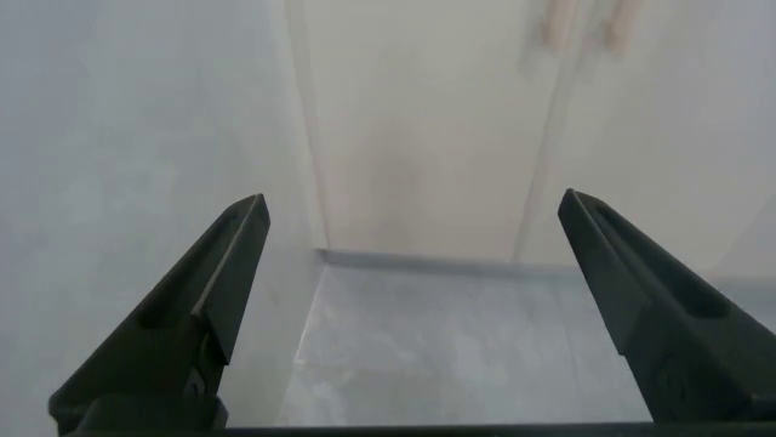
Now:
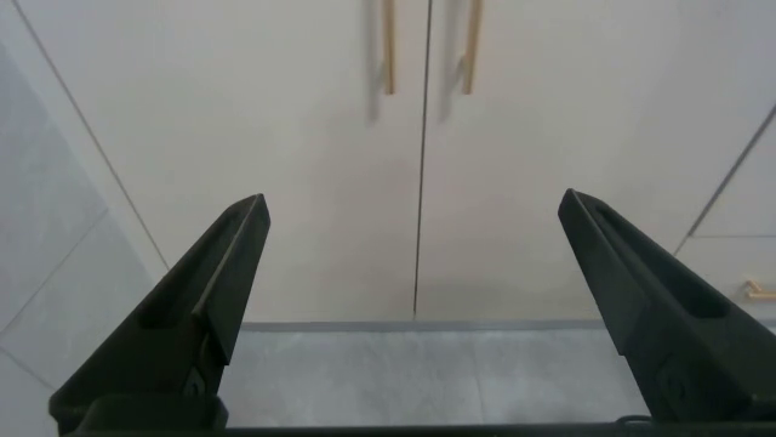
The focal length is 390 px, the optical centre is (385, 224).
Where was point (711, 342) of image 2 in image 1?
on the gripper
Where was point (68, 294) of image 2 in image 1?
[276, 198]
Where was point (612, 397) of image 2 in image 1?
hidden
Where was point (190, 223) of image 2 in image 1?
[357, 159]
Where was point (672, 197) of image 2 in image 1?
[754, 163]
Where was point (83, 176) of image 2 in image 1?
[290, 113]
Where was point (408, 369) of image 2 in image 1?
[499, 309]
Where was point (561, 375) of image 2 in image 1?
hidden
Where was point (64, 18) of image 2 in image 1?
out of view
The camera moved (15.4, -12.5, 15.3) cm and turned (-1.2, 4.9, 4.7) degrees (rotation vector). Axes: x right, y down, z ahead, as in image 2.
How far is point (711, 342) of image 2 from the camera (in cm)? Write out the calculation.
Match in image 1: it moves with the camera, so can't triangulate
Depth by eye ~ 7.0 cm
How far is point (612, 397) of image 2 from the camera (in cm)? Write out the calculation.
Match in image 1: hidden, so can't triangulate
Depth by eye ~ 71.0 cm
